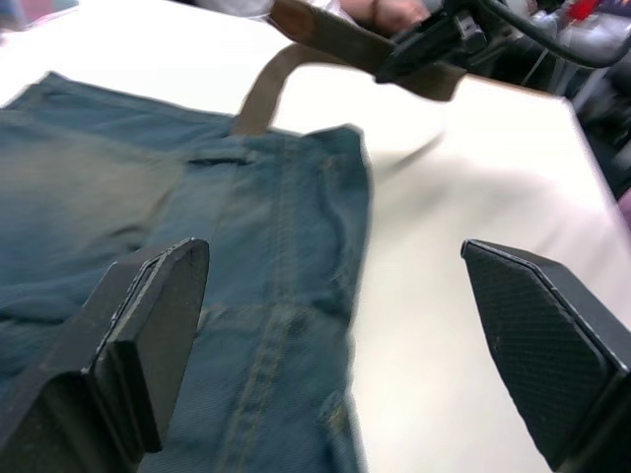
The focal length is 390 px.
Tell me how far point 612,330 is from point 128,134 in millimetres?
398

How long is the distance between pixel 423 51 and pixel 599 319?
267 mm

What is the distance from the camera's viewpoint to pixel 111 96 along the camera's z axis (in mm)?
414

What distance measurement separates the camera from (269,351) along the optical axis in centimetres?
21.6

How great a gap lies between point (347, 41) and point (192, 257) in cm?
27.1

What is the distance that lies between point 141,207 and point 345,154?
0.604 ft

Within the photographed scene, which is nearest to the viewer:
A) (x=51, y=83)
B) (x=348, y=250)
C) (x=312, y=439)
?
(x=312, y=439)

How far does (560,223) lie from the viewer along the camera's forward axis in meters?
0.38

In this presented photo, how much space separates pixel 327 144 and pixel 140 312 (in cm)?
33.1

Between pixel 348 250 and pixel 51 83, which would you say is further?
pixel 51 83

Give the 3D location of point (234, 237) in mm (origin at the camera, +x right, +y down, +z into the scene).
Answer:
(-59, 2, 284)

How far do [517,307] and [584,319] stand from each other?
0.02m

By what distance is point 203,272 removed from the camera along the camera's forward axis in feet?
0.33

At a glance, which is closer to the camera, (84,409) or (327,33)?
(84,409)

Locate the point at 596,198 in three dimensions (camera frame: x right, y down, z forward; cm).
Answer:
(31.0, -4.1, 42.4)

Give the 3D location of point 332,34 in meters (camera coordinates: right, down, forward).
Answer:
(0.013, -0.156, 0.301)

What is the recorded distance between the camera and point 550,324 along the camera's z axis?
0.07 meters

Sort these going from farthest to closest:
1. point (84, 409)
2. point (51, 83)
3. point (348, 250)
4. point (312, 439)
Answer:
point (51, 83) → point (348, 250) → point (312, 439) → point (84, 409)

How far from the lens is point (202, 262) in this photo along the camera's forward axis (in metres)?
0.10

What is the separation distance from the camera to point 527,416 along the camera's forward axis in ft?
0.24

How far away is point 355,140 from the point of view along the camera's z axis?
0.38 metres

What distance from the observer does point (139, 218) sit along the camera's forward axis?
0.29 meters

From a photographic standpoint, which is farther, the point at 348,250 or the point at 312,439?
the point at 348,250
